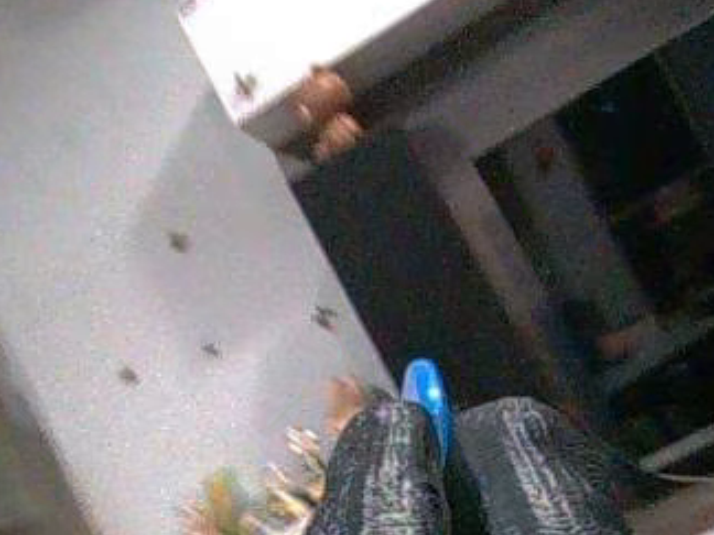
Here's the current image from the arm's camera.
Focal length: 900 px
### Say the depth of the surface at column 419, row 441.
~81 mm

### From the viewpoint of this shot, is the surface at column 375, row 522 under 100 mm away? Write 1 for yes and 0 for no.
1

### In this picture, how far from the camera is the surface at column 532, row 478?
~74 mm

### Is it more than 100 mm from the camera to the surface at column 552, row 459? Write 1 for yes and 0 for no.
0

